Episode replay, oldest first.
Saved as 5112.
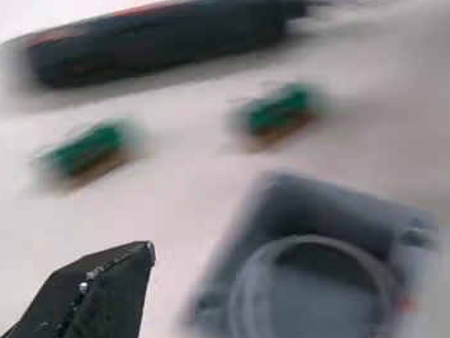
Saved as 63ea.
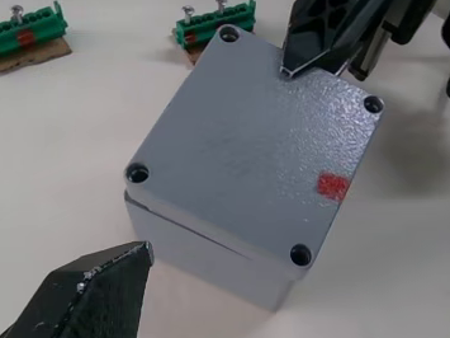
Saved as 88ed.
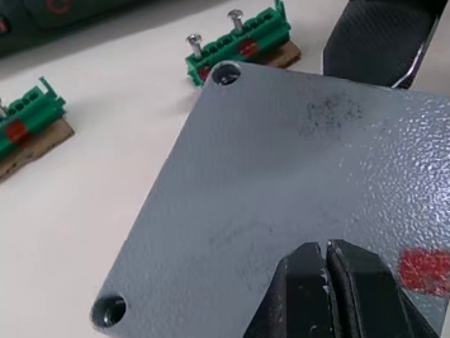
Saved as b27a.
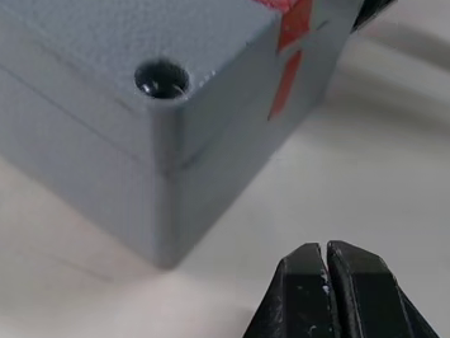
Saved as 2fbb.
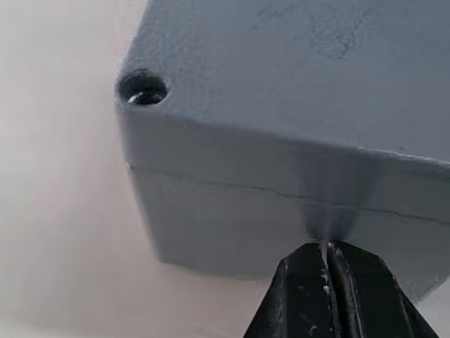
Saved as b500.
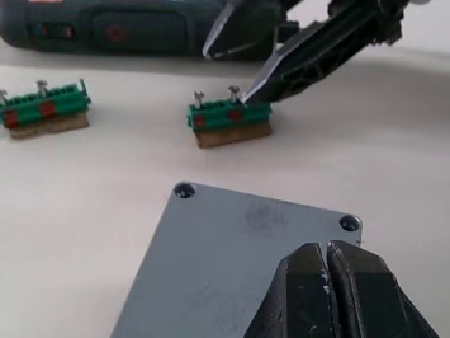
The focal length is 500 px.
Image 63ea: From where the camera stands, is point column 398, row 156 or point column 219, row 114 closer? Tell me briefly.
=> That's point column 219, row 114.
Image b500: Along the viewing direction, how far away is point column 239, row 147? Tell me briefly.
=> Around 27.9 centimeters.
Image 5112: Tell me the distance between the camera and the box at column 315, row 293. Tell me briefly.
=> 20.1 centimeters.
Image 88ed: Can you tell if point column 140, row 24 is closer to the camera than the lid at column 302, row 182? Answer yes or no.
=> no
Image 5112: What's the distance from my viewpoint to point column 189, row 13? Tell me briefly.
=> Estimated at 29.0 centimeters.
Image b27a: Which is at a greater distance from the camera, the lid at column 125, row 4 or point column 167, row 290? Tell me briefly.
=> The more distant is point column 167, row 290.
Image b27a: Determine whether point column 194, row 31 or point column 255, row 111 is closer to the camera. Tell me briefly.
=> It looks like point column 194, row 31 is nearer.
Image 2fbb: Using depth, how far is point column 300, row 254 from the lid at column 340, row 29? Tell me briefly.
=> The distance is about 4.0 centimeters.
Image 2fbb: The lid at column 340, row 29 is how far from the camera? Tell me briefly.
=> 8.8 centimeters, roughly.
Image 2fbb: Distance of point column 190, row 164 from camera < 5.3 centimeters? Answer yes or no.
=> no
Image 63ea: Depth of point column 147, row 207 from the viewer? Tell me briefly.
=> It's about 17.1 centimeters away.
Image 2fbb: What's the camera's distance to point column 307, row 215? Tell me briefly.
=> That's 8.9 centimeters.
